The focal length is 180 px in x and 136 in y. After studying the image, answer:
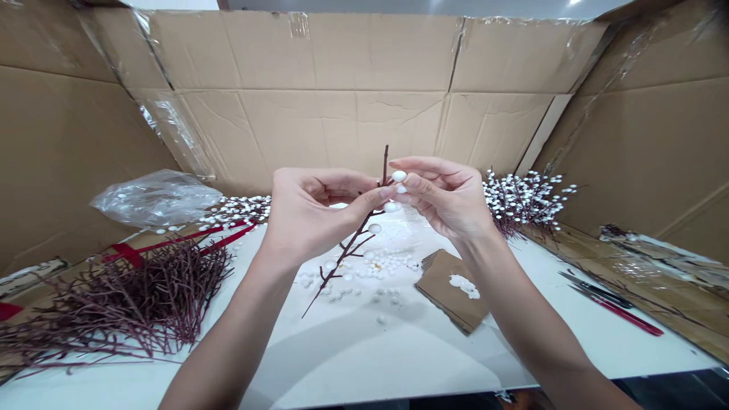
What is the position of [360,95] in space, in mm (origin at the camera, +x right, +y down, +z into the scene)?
(-29, -385, 494)

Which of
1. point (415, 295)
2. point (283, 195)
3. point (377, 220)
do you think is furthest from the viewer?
point (377, 220)

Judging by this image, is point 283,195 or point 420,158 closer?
point 283,195

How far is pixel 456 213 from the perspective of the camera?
0.488 ft

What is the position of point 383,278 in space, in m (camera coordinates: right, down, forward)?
(0.024, 0.195, 0.355)

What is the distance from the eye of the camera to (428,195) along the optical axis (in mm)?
147

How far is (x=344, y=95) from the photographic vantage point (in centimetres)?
49.2

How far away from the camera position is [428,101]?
50.5 centimetres

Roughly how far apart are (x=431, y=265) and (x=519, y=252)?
0.755 feet

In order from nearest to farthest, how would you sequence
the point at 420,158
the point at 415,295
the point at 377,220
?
the point at 420,158
the point at 415,295
the point at 377,220

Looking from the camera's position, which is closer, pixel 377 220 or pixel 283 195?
pixel 283 195

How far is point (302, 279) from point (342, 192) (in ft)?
0.981

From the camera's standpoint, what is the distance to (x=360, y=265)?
0.382m

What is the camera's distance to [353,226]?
0.377ft

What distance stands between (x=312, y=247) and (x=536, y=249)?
21.68 inches

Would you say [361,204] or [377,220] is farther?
[377,220]

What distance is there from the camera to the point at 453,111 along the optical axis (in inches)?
20.73

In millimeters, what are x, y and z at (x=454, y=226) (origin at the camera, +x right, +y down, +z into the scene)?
(73, 28, 160)

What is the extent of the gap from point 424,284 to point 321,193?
31.2 centimetres

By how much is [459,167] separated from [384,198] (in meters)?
0.077

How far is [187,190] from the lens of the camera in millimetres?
516

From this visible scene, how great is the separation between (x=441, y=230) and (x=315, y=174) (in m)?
0.137

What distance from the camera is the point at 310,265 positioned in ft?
1.253
